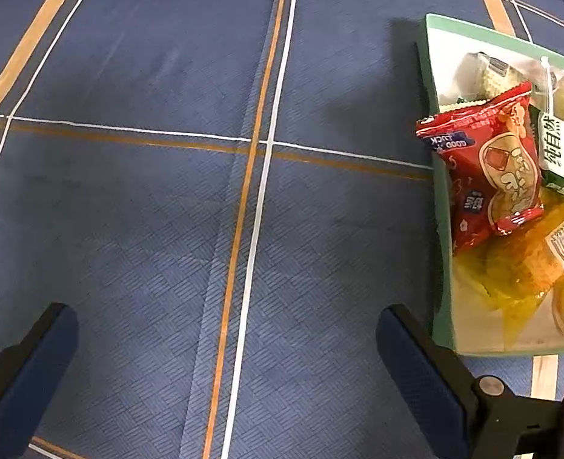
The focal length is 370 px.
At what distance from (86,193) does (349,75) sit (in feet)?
0.622

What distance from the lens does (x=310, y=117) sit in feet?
0.742

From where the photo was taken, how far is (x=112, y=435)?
0.545 feet

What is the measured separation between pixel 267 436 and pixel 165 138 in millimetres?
184

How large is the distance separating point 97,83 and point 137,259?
13.6 centimetres

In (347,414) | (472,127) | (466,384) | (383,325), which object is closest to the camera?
(466,384)

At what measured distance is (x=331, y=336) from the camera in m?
0.190

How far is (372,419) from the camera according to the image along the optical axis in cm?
17.8

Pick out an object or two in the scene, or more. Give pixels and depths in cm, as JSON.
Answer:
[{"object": "table", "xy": [136, 181], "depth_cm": 20.9}]

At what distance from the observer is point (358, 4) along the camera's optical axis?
0.260 metres

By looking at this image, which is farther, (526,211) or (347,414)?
(347,414)

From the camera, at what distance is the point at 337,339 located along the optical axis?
190 millimetres

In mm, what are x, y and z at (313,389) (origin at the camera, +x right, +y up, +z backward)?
(18, -83, -182)

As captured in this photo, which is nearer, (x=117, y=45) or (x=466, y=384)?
(x=466, y=384)

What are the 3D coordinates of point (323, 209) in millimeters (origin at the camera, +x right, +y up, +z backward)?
(23, 11, -210)

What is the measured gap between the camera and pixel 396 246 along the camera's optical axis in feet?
0.674

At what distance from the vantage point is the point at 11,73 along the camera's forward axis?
230 millimetres

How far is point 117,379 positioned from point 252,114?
0.177 meters
